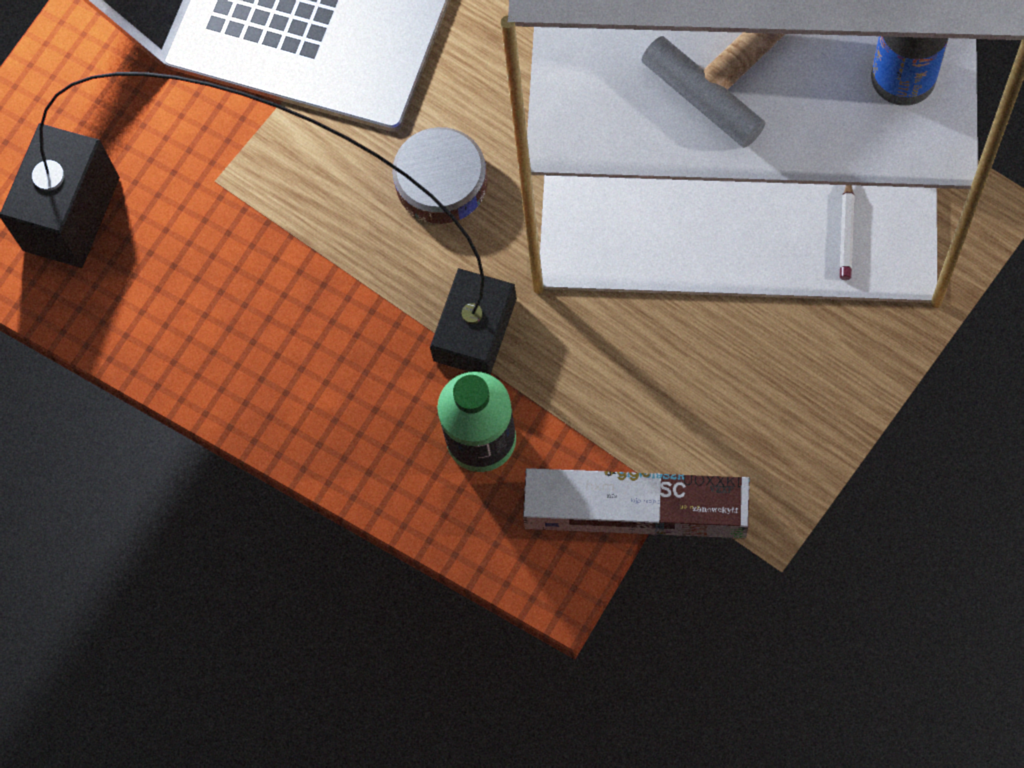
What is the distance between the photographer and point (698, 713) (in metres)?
2.56

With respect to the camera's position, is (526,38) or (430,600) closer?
(526,38)

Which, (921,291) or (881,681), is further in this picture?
(881,681)

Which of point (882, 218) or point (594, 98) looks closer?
point (594, 98)

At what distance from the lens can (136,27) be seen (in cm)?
201.1

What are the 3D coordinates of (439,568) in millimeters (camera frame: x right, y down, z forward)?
(-63, 160, 1879)

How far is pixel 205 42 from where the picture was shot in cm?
204.8

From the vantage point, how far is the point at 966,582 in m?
2.59

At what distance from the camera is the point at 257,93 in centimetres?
203.7

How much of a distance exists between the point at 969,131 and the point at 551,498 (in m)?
0.46

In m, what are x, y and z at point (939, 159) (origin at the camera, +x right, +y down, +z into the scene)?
(0.337, -0.177, 1.707)

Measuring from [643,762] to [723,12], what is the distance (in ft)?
4.15

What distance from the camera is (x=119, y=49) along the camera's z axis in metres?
2.06

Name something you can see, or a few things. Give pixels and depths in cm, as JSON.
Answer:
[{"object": "box", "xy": [636, 503], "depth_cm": 184.7}, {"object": "can", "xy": [441, 173], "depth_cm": 196.4}]

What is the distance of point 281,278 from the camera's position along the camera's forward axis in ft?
6.49

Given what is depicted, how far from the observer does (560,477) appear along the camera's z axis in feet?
6.10

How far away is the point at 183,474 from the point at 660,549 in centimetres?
59.8

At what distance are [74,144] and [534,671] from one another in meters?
0.95
